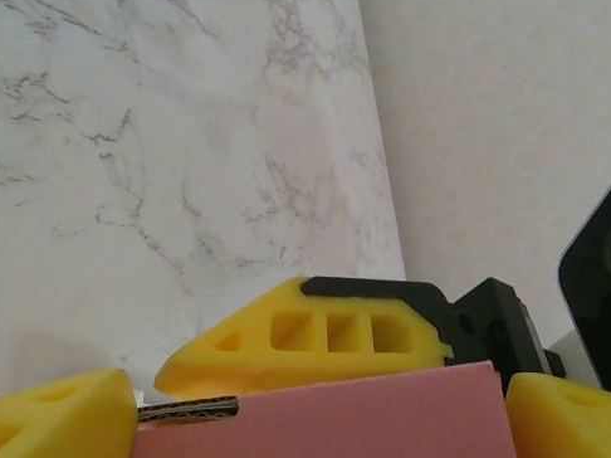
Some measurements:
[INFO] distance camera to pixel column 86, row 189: 17.4 cm
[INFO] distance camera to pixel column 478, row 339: 13.3 cm
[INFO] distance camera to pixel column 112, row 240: 18.2 cm
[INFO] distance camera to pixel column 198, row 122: 25.0 cm
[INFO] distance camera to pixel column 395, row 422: 7.7 cm
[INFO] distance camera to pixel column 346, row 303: 12.2 cm
